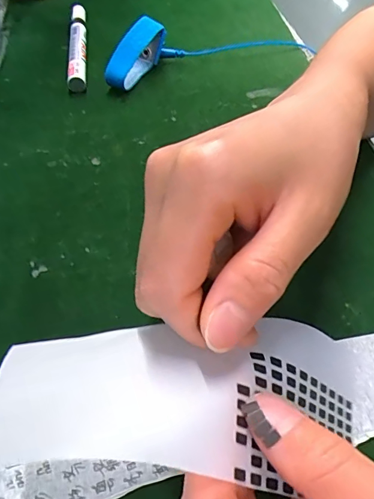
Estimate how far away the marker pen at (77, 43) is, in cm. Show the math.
Edge pixels: (76, 3), (76, 94)
Actual size across the line of sight ≈ 8.6 cm
Size in pixels = 94 − 3 = 91 px
Focal length ≈ 430 px
Distance from the camera = focal length × actual size ÷ size in pixels = 430 × 8.6 ÷ 91 = 40.6 cm
